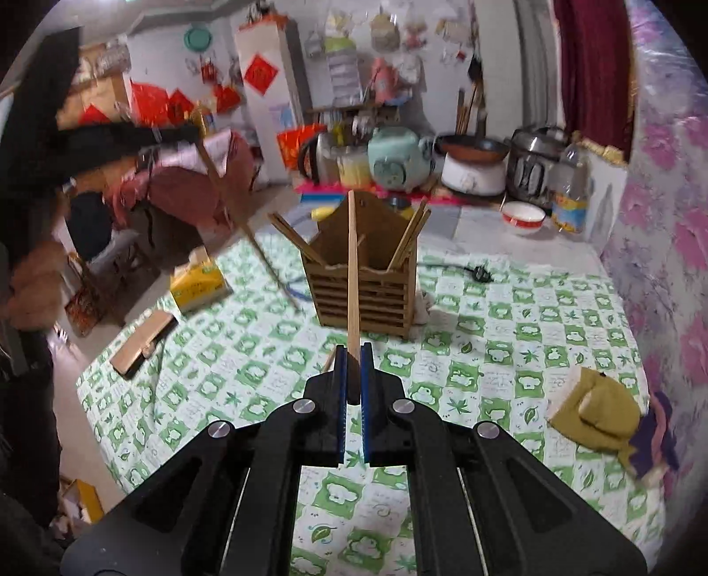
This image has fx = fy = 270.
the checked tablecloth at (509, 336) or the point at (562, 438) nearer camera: The point at (562, 438)
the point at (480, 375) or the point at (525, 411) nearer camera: The point at (525, 411)
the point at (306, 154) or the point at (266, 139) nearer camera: The point at (306, 154)
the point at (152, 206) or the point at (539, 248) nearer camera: The point at (539, 248)
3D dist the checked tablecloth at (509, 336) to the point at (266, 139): 276.0 centimetres
